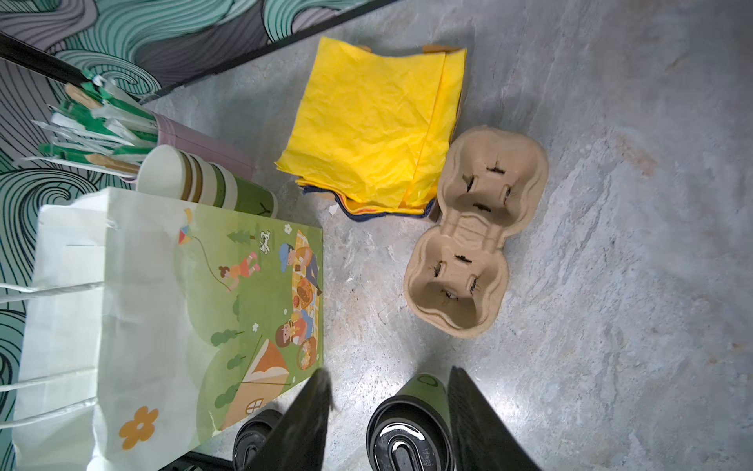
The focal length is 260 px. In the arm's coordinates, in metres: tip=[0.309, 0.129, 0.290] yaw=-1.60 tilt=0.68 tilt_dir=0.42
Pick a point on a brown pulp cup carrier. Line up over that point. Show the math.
Brown pulp cup carrier: pixel (495, 172)
Where the gripper would land: (449, 307)
Gap right in the picture: about 0.057 m
Gap up in the picture: about 0.150 m
Picture right, in the arm's axes = (cos(yaw), sin(yaw)) = (cos(-1.60), sin(-1.60)) = (-0.029, -1.000)
Picture up, in the arm's axes = (-sin(yaw), cos(yaw)) = (1.000, -0.029)
Move = gap right * picture right + gap up * picture up = 0.057 * (-0.029, -1.000) + 0.150 * (1.000, -0.029) = (0.148, -0.061) m
Target = tip + move = (0.309, 0.129) + (0.148, -0.061) = (0.457, 0.068) m
Length of the move = sqrt(0.148^2 + (-0.061)^2) = 0.160 m
Lined up already (within 0.02 m)? 0.160 >= 0.02, so no
